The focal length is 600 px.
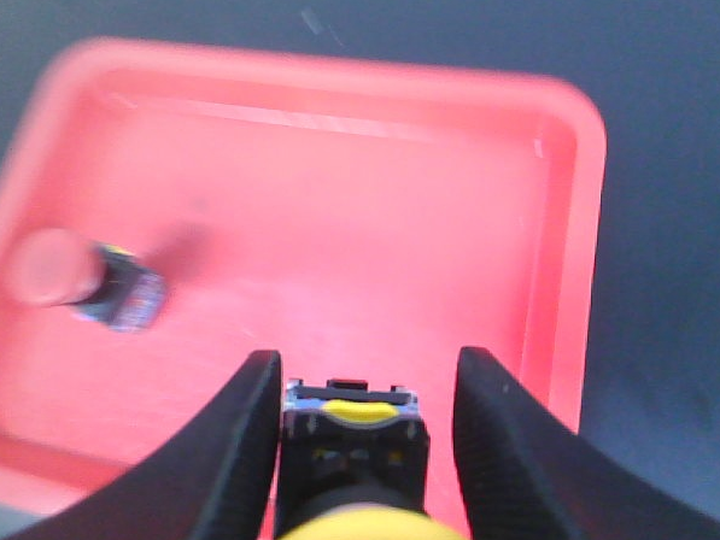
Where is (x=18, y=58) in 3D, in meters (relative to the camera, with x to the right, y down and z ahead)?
(-0.239, -0.149, 0.420)

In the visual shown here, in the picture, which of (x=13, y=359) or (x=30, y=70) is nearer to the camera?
(x=13, y=359)

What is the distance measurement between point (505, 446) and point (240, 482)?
0.123ft

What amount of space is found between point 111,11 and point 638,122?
0.356 metres

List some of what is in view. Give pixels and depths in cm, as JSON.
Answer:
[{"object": "yellow-capped switch", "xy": [351, 439], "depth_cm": 8.4}, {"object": "tray floor", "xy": [381, 216], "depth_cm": 34.1}]

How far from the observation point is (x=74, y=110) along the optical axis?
37.2 centimetres

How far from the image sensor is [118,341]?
34.5 cm

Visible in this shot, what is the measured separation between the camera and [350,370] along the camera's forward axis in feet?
1.044

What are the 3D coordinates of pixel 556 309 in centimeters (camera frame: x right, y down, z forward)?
(9.4, 1.9, 28.5)

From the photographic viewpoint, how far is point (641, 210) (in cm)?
32.1

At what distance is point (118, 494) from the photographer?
0.235ft

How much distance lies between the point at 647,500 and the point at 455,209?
0.274 metres

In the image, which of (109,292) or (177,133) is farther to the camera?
(177,133)

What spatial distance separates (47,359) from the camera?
0.349 metres

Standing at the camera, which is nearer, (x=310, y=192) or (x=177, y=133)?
(x=310, y=192)

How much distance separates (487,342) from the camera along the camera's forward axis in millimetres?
313

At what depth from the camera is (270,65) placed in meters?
0.346

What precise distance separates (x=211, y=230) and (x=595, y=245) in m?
0.213
